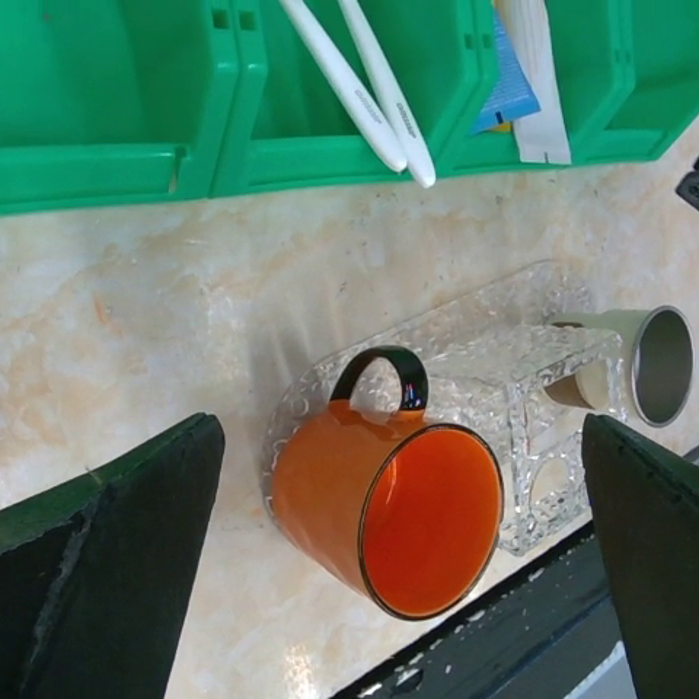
> Need depth of the orange steel-lined mug near column 373, row 487 from the camera. (in centimeters)
Looks like 25.7 cm.
> Find the true width of the orange steel-lined mug near column 373, row 487. (in centimeters)
It's about 11.0 cm across.
